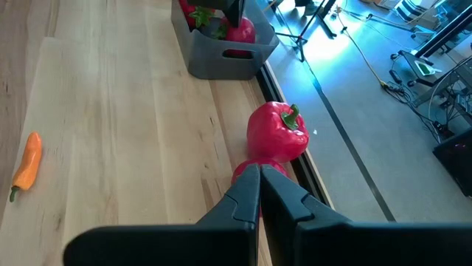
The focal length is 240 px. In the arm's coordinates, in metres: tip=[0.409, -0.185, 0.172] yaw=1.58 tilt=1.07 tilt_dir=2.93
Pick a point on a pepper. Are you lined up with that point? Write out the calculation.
Pepper: at (277, 135)
Where the gripper would land if lowered straight down: (185, 254)
Error right in the picture: about 0.075 m
Error up in the picture: about 0.119 m
Picture right, in the arm's axes = (cos(yaw), sin(yaw)) = (cos(1.58), sin(1.58)) = (-0.009, 1.000)
Picture up, in the arm's axes = (-sin(yaw), cos(yaw)) = (-1.000, -0.009)
Move = error right * picture right + error up * picture up = 0.075 * (-0.009, 1.000) + 0.119 * (-1.000, -0.009) = (-0.120, 0.074) m
Target = tip + move = (0.409, -0.185) + (-0.120, 0.074) = (0.289, -0.111) m
Distance to move = sqrt((-0.120)^2 + 0.074^2) = 0.141 m
Lined up (within 0.02 m)? 0.141 >= 0.02, so no
